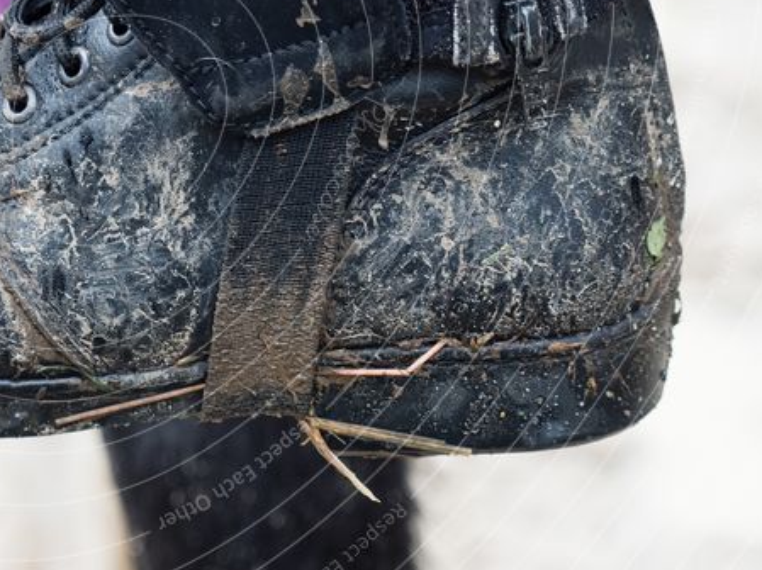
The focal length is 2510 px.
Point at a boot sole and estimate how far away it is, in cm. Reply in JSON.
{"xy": [16, 409], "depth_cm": 59.9}
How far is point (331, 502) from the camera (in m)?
0.781
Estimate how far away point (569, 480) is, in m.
0.838
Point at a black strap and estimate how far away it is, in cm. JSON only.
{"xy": [279, 272], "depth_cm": 57.2}
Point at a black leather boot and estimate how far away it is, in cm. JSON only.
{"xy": [145, 219], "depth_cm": 57.8}
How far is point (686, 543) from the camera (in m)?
0.828
